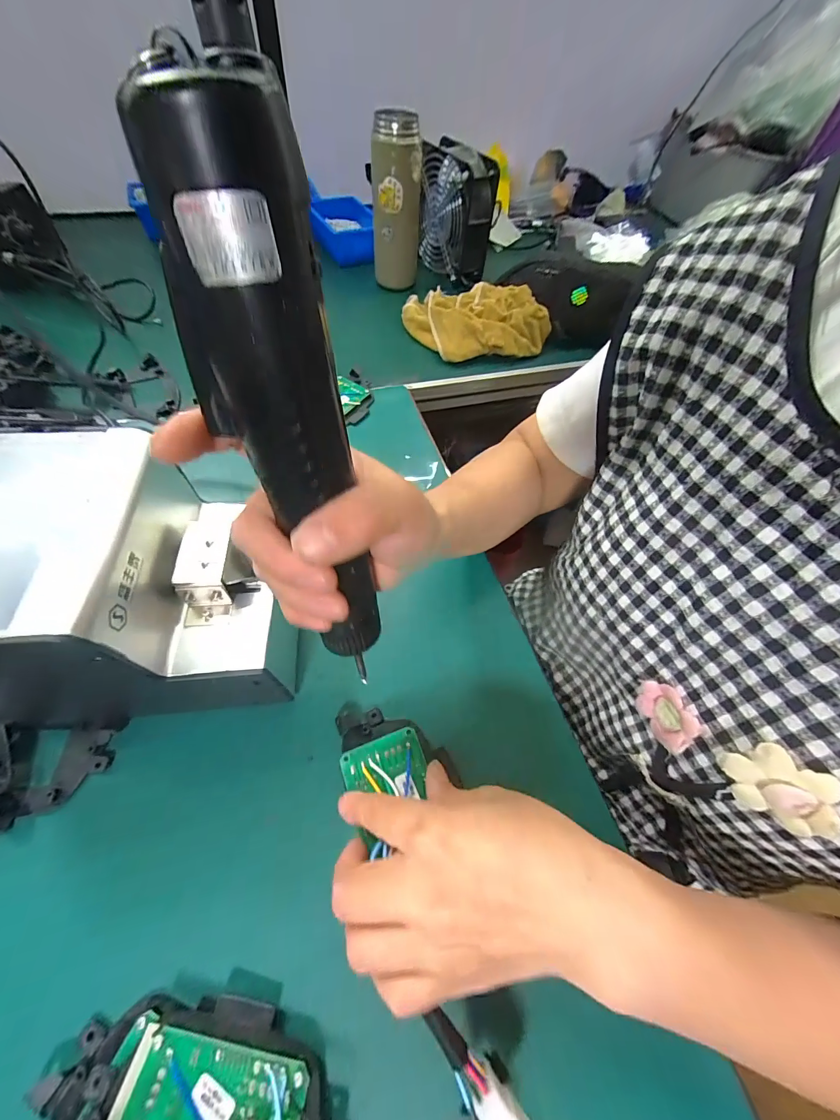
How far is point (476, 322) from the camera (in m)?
0.503
